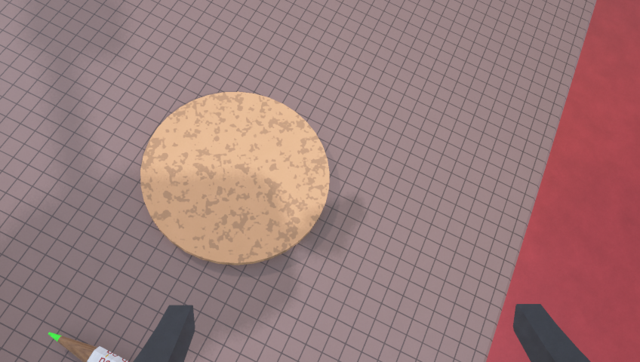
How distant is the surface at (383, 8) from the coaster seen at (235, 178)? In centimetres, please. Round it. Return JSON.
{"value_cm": 15}
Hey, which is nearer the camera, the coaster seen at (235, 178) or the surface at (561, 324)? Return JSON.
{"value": "coaster seen at (235, 178)"}
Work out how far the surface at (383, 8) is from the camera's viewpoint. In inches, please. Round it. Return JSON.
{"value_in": 14}
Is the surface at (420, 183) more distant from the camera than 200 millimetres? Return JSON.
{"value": true}
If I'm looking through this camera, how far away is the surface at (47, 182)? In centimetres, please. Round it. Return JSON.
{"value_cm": 27}
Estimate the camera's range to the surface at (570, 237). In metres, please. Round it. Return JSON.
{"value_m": 1.30}
